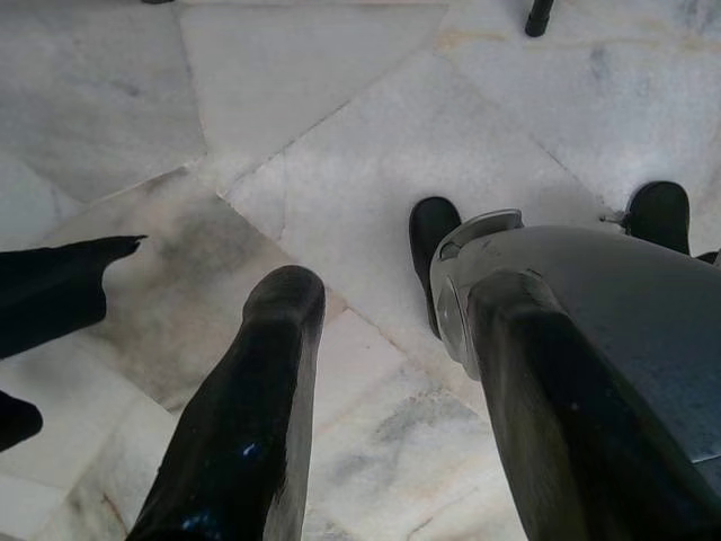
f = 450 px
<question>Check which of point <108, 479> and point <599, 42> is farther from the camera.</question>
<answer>Point <108, 479>.</answer>
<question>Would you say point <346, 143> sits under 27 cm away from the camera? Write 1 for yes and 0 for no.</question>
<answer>0</answer>
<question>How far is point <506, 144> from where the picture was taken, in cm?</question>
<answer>55.5 cm or so.</answer>
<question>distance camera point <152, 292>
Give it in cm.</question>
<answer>62.0 cm or so.</answer>
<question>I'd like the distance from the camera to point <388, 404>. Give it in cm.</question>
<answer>62.9 cm, roughly.</answer>
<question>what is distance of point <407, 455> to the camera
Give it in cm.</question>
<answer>64.3 cm from the camera.</answer>
